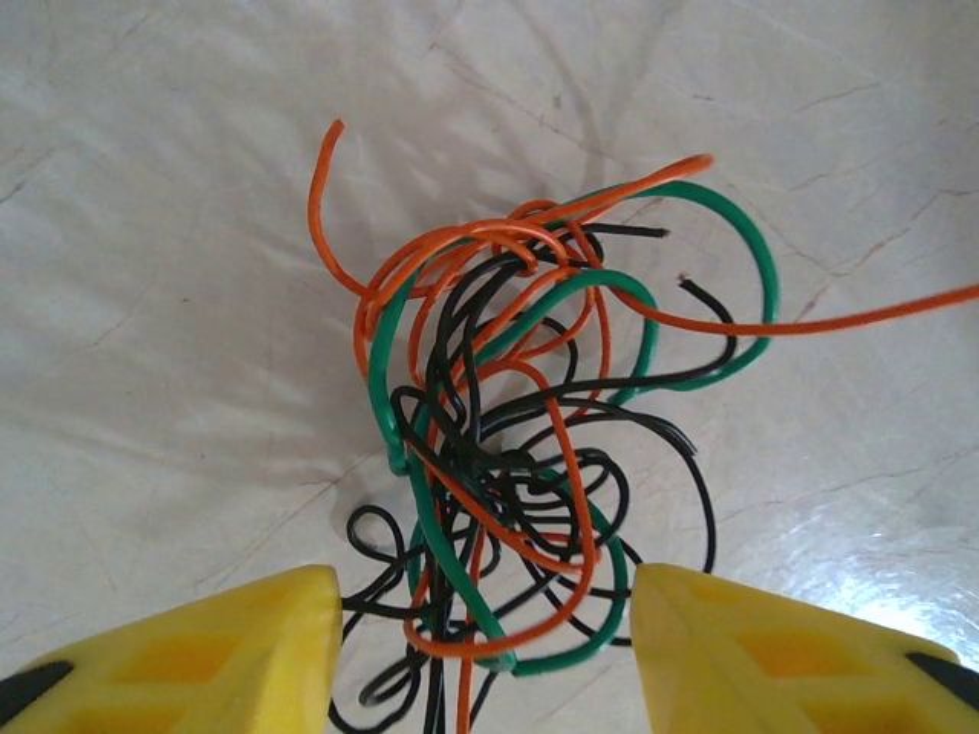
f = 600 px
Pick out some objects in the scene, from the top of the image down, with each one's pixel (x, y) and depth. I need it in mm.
1. orange wire: [436, 260], 114 mm
2. green wire: [401, 462], 119 mm

